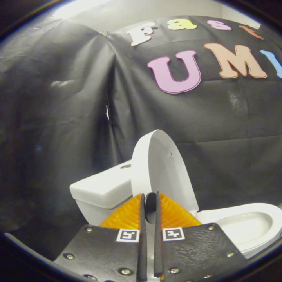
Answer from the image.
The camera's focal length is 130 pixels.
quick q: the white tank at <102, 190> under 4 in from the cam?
no

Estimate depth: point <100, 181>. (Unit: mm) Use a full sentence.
The range from the camera to point <100, 181> is 208 mm.

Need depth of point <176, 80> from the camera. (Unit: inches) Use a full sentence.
Measured from the camera, point <176, 80> is 25.5 in away.

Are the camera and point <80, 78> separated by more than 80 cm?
no

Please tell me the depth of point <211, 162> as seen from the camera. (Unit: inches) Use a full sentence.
Point <211, 162> is at a depth of 22.8 in.

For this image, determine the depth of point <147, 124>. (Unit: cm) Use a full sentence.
From the viewpoint of this photo, point <147, 124> is 71.4 cm away.

